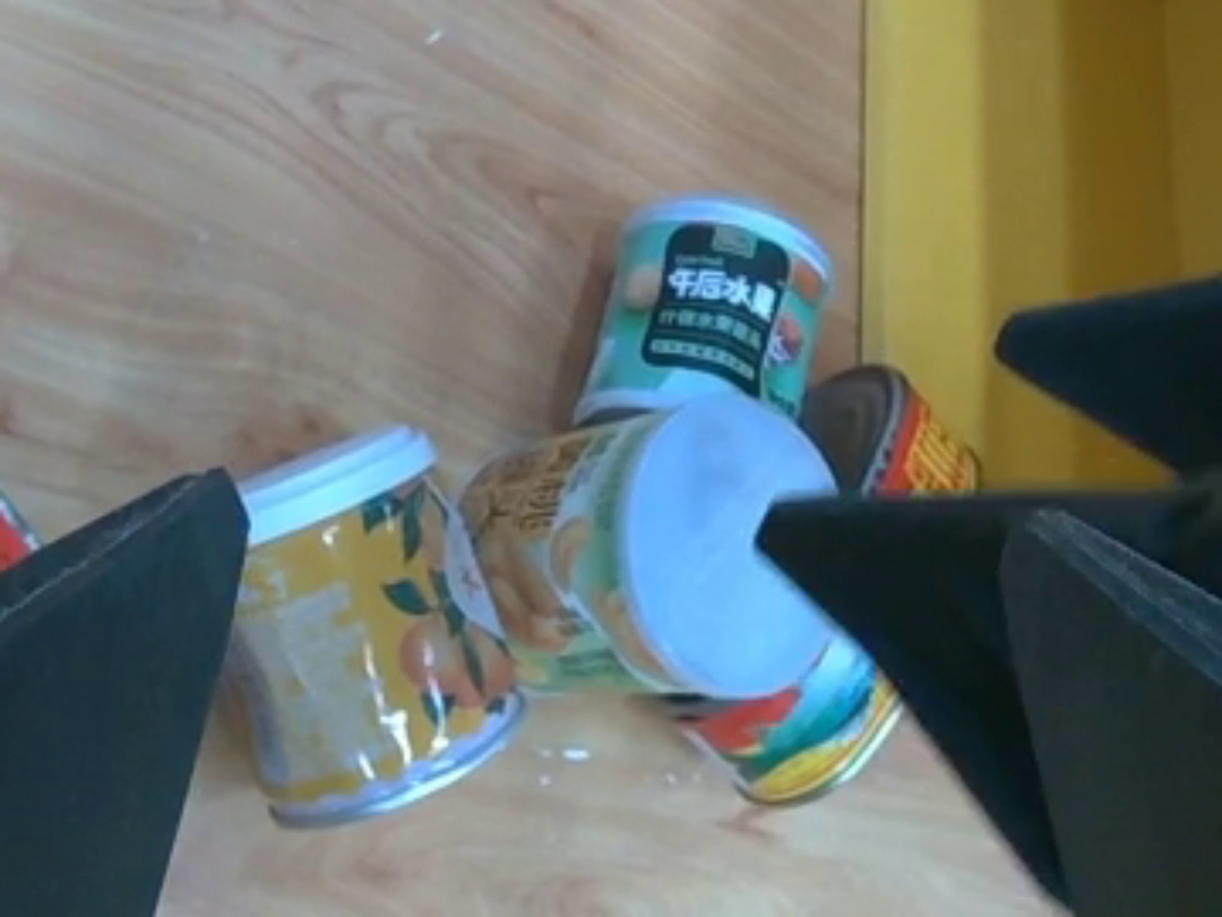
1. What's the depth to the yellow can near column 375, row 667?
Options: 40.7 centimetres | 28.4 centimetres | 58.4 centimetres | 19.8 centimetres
28.4 centimetres
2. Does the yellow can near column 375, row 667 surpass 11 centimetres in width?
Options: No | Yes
No
